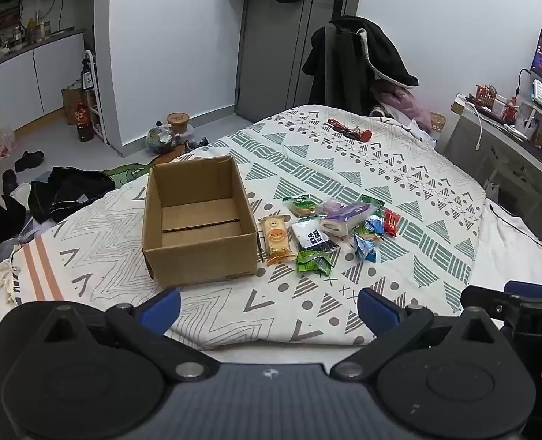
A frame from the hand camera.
A string stretched from the long purple-white packet @ (347, 215) to the green packet @ (313, 262) would measure 0.108 m.
Relative to the camera, pixel (363, 168) is deeper than the green packet @ (313, 262) by 0.279 m.
Seen from the camera, the black coat @ (356, 61) lies at a depth of 0.858 m.
In this image, the depth of the patterned bedspread @ (309, 302) is roughly 0.386 m.
Checking pixel (133, 33) against pixel (153, 54), the one with less depth is pixel (133, 33).
Seen from the camera, pixel (331, 35) lies at a depth of 0.880 m.
